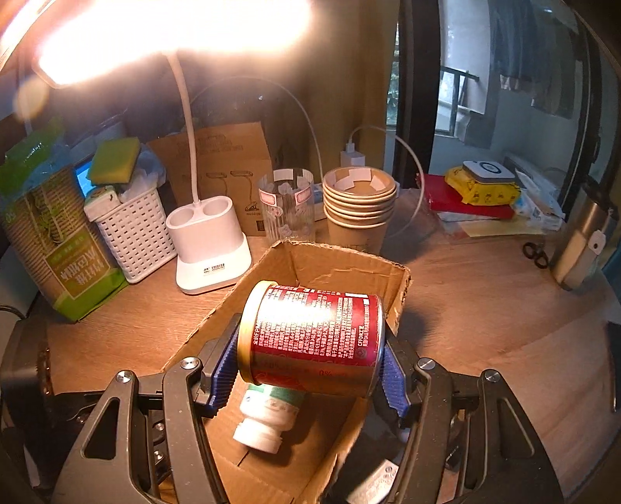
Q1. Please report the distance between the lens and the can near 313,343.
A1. 9.1 centimeters

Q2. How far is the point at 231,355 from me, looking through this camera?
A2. 8.7 centimeters

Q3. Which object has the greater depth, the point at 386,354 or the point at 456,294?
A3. The point at 456,294

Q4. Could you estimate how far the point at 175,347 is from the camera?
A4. 21.5 centimeters

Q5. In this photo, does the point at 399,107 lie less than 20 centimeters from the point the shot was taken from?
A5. No

